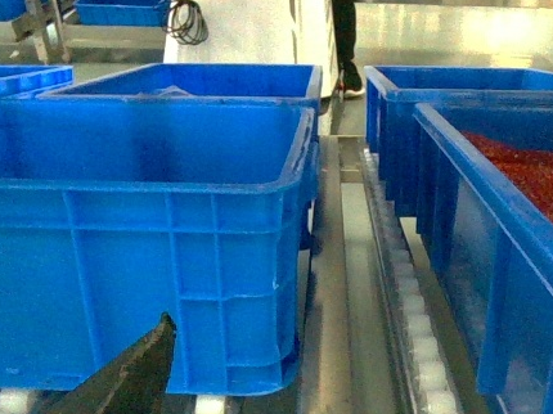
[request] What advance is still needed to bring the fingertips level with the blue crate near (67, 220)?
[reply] I'd say 19.6 cm.
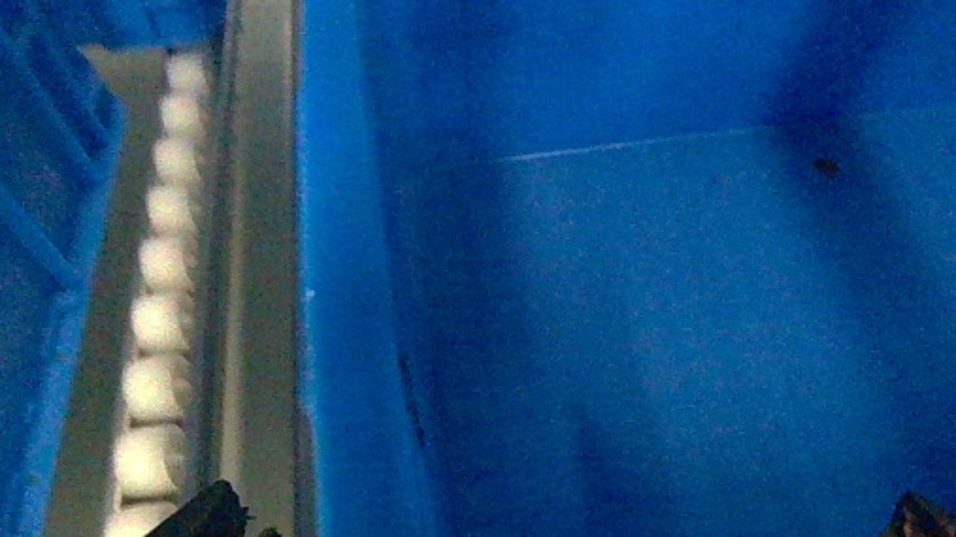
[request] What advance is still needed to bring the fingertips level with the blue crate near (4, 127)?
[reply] I'd say 26.4 cm.
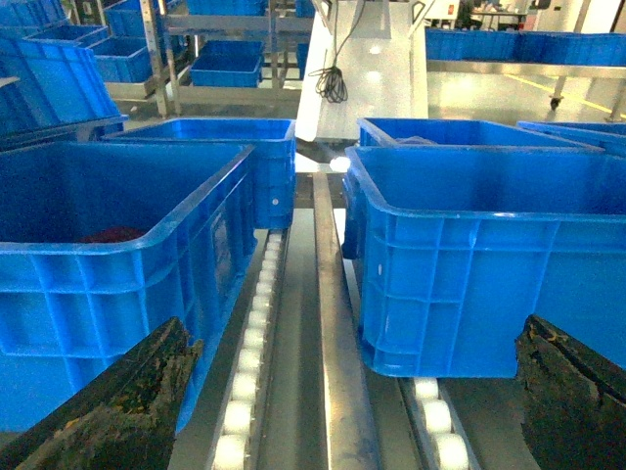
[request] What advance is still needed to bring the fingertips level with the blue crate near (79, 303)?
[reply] I'd say 11.4 cm.
